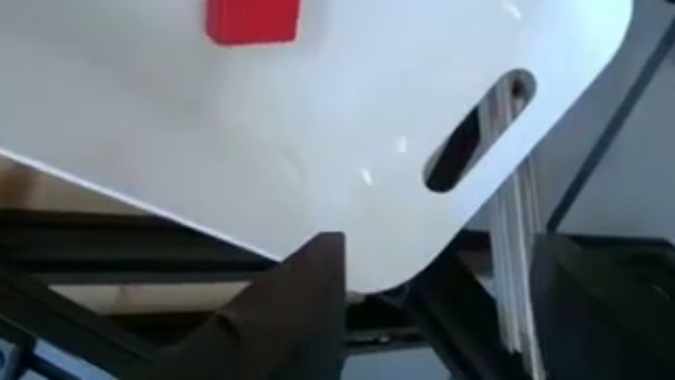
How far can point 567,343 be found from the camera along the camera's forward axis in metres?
0.089

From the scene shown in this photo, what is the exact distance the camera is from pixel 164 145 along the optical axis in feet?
0.768

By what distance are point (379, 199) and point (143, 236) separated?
9.9 centimetres

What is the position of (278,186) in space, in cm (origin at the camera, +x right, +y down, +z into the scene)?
(-2.2, -0.2, 26.8)

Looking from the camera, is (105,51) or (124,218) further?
(124,218)

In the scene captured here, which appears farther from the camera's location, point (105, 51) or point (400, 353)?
point (400, 353)

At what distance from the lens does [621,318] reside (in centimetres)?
7.5

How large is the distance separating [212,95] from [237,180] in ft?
0.131

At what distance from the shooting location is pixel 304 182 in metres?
0.276

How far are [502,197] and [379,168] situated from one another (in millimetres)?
74

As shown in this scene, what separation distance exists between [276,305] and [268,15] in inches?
7.14

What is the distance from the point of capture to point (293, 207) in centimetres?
26.0

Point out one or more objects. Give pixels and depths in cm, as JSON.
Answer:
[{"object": "tray", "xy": [28, 40], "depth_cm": 22.6}]

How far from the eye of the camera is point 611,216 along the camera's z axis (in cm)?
165.1

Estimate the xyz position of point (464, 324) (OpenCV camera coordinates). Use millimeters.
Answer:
(63, 66, 333)

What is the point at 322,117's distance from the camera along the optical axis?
29.4 cm

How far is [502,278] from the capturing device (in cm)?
33.9
